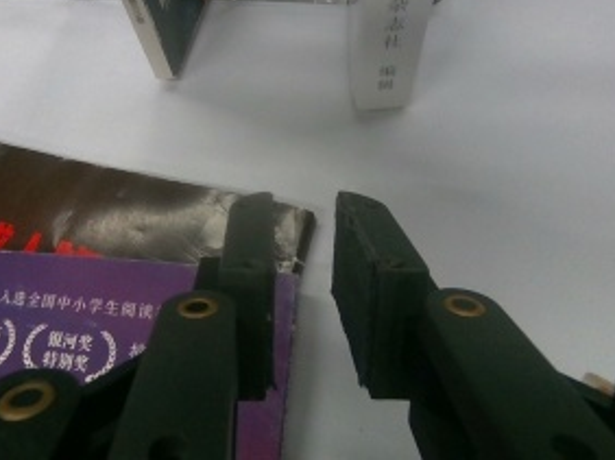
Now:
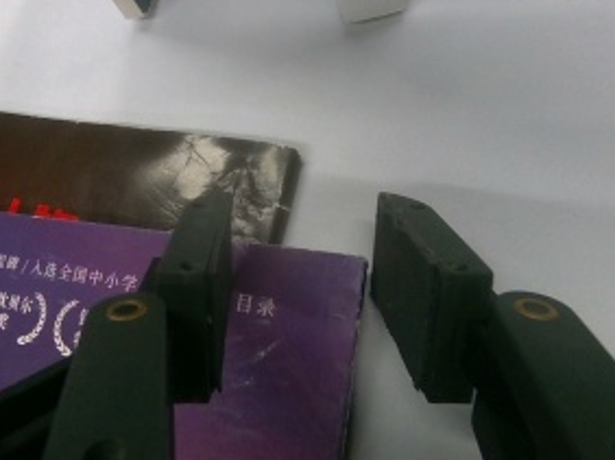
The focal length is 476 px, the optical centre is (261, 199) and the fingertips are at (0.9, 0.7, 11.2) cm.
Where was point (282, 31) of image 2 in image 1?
[299, 108]
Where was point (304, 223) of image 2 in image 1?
[314, 279]
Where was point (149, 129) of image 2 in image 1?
[176, 181]
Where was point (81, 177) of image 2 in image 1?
[106, 218]
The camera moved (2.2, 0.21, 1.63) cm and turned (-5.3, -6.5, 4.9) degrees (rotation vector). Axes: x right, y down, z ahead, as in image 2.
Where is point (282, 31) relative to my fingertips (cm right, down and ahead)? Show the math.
Match in image 1: (299, 108)
Lens distortion: small
With the camera's turn undone = (299, 108) rotated by (5.3, 6.5, -4.9) degrees = (345, 54)
Shift in x = 345 - 282 = 63 px
Pixels from centre = 345 - 261 = 84 px
Depth = (focal length * move right - pixels from centre * move ahead) / shift = (476 * 2.2 - 84 * 1.63) / 63 = (1047.2 - 136.92) / 63 = 910.28 / 63 = 14.4 cm
Right of the camera = (x - centre x) * depth / focal length = (282 - 261) * 14.4 / 476 = 0.6 cm
Down from the camera = (y - centre y) * depth / focal length = (31 - 199) * 14.4 / 476 = -5.1 cm
Offset = (right, down, depth) - fingertips = (0.6, -5.1, 14.4) - (0.9, 0.7, 11.2) = (-0.3, -5.8, 3.2) cm
Between the fingers? no
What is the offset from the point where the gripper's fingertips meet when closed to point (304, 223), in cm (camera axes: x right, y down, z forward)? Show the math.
Match in image 1: (314, 279)
Lens distortion: small
With the camera's turn undone = (314, 279) rotated by (5.3, 6.5, -4.9) degrees = (374, 228)
Shift in x = 374 - 304 = 70 px
Pixels from centre = 374 - 261 = 113 px
Depth = (focal length * move right - pixels from centre * move ahead) / shift = (476 * 2.2 - 113 * 1.63) / 70 = (1047.2 - 184.19) / 70 = 863.01 / 70 = 12.3 cm
Right of the camera = (x - centre x) * depth / focal length = (304 - 261) * 12.3 / 476 = 1.1 cm
Down from the camera = (y - centre y) * depth / focal length = (223 - 199) * 12.3 / 476 = 0.6 cm
Offset = (right, down, depth) - fingertips = (1.1, 0.6, 12.3) - (0.9, 0.7, 11.2) = (0.2, -0.1, 1.1) cm
Between the fingers? maybe
